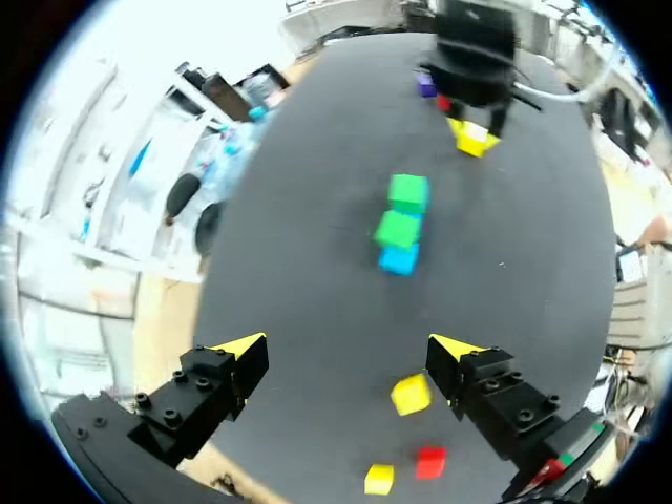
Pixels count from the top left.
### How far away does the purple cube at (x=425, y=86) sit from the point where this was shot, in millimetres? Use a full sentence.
Along the camera's viewing axis, the purple cube at (x=425, y=86) is 265 mm out.

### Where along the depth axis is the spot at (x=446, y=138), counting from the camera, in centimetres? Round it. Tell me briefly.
The spot at (x=446, y=138) is at a depth of 26 cm.

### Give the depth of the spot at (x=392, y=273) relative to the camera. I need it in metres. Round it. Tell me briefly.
The spot at (x=392, y=273) is at a depth of 0.25 m.

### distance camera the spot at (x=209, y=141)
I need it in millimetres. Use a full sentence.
The distance from the camera to the spot at (x=209, y=141) is 1229 mm.

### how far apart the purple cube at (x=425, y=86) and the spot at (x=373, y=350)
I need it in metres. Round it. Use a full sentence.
The direct distance between the purple cube at (x=425, y=86) and the spot at (x=373, y=350) works out to 0.40 m.

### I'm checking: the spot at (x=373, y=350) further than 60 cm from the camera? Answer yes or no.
No.

